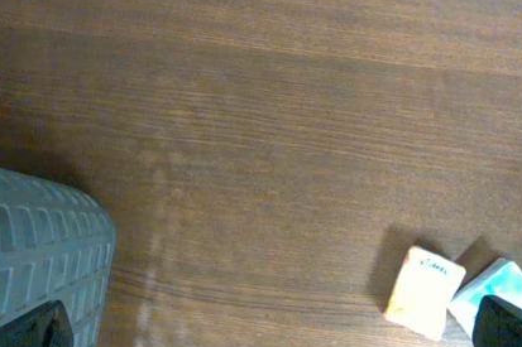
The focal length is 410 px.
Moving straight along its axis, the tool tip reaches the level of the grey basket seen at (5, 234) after 11.8 cm.
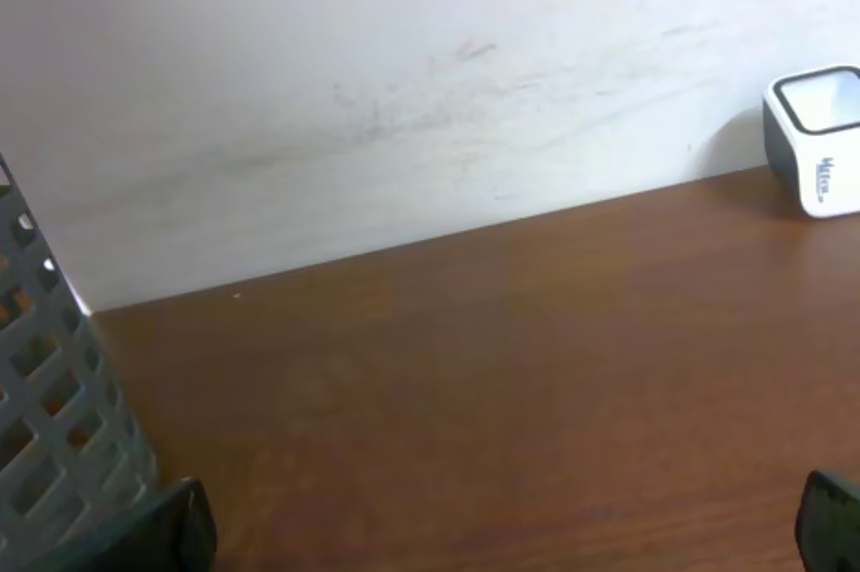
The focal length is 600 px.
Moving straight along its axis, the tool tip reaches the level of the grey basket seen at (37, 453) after 13.1 cm.
